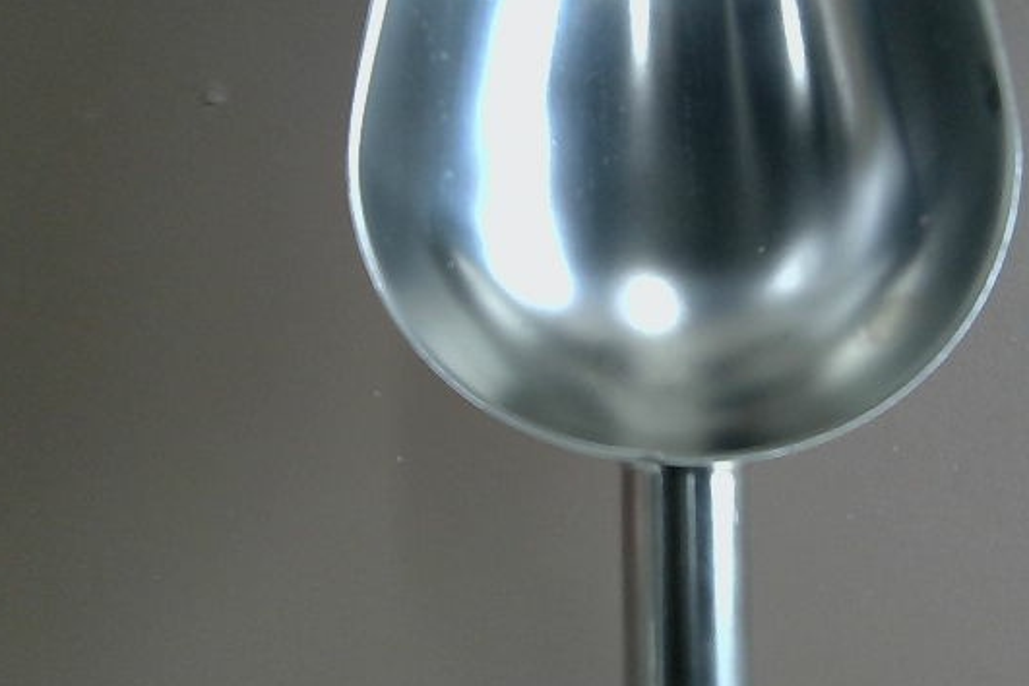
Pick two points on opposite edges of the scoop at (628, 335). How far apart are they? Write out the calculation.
Physical size: about 8.3 cm
Edge pixels: (405, 335), (962, 335)
Size in the image = 962 - 405 = 557 px
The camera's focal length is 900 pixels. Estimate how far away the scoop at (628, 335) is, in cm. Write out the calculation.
Distance from the camera = focal length * physical size / size in the image = 900 * 8.3 / 557 = 13.4 cm
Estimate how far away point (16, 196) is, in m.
0.26
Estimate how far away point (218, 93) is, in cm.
25.5
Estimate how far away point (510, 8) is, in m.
0.14
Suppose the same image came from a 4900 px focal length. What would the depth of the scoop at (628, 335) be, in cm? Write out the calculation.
Distance from the camera = focal length * physical size / size in the image = 4900 * 8.3 / 557 = 73.0 cm
